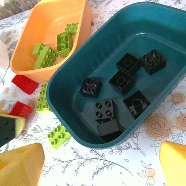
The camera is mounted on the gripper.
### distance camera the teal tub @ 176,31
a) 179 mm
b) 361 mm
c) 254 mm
c

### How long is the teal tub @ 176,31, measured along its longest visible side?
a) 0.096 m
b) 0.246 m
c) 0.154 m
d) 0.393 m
b

